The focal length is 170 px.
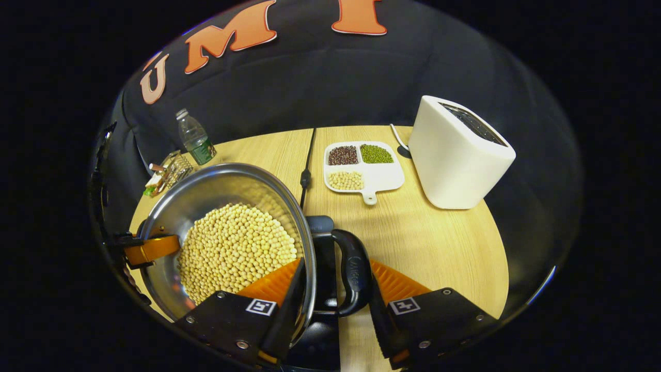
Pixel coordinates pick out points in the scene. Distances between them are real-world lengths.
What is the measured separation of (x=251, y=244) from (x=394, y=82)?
0.570 m

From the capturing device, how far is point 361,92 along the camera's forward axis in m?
0.419

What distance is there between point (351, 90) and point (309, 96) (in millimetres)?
131

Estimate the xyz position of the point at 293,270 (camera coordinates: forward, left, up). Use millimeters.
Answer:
(124, 33, -79)

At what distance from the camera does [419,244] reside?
207mm

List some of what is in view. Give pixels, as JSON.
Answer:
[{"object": "black induction cooktop", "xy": [323, 258]}]

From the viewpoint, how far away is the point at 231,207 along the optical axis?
0.706 feet

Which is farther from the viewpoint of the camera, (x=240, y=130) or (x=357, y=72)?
(x=240, y=130)

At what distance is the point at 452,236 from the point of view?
0.207 m

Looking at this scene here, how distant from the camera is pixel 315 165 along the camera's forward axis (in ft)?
1.044

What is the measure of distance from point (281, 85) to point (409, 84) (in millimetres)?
394

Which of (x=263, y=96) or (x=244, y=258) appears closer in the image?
(x=244, y=258)

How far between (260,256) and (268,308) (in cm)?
13.2

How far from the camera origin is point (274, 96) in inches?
16.83

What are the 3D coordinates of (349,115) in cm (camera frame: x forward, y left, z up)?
(49.7, -5.9, 27.8)

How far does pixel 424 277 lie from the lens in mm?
171

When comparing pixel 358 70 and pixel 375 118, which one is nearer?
pixel 358 70

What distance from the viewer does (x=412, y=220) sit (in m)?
0.234
